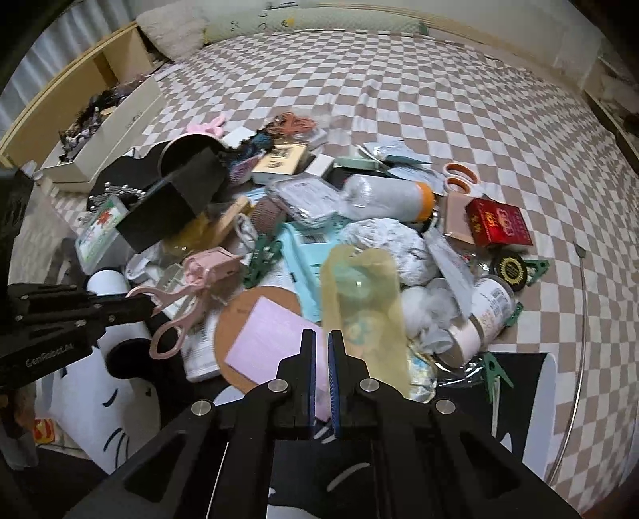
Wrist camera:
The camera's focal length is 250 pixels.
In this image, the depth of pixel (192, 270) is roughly 0.196 m.
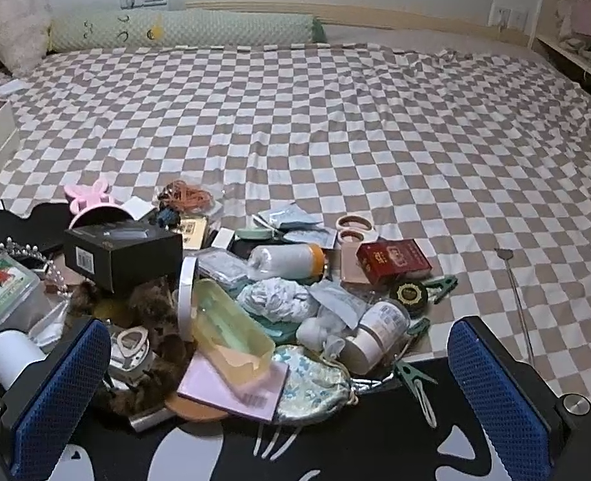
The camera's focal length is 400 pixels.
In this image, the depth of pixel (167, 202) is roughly 0.587 m.
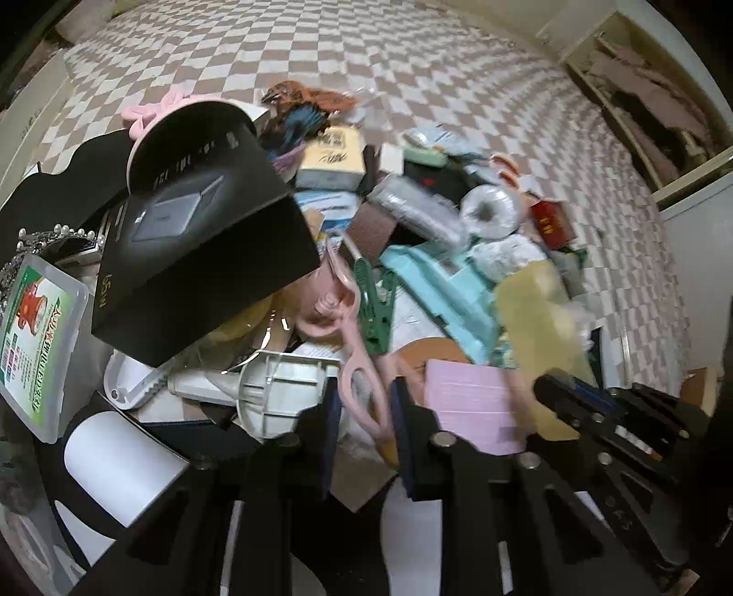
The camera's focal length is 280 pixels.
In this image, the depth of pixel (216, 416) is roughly 0.152 m.
